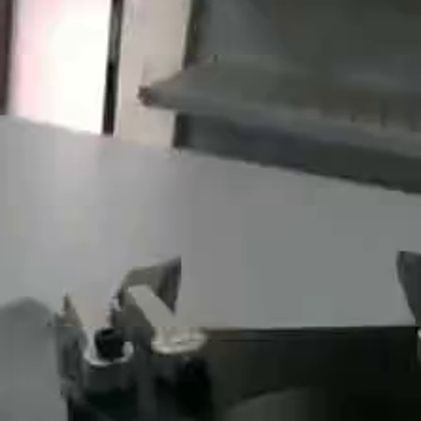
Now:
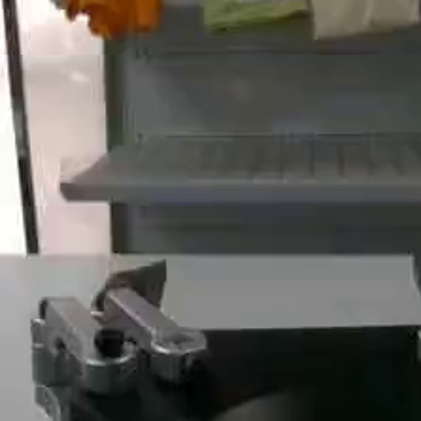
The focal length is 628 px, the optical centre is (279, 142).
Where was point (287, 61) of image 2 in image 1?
[375, 10]
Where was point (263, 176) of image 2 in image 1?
[335, 117]
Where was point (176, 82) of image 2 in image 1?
[261, 10]
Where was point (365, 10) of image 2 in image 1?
out of view
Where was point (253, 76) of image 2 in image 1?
[338, 19]
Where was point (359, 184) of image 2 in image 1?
out of view
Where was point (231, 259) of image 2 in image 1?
[316, 182]
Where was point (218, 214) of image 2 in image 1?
[277, 146]
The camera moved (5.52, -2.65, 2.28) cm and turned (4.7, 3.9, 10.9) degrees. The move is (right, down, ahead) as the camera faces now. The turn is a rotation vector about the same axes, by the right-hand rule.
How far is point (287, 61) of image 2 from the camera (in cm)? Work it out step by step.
In image 1: (375, 10)
Lens distortion: small
Corrected for the turn = (375, 10) rotated by (-4.7, -3.9, -10.9) degrees = (310, 52)
Disparity in x = 310 - 287 = 23 px
Pixels from centre = 310 - 279 = 31 px
Depth = (focal length × move right - pixels from centre × move ahead) / disparity = (628 × 5.52 - 31 × 2.28) / 23 = (3466.56 - 70.68) / 23 = 3395.88 / 23 = 147.6 cm
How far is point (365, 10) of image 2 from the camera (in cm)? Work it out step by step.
In image 1: out of view, so can't triangulate
Depth by eye ≈ 108.3 cm
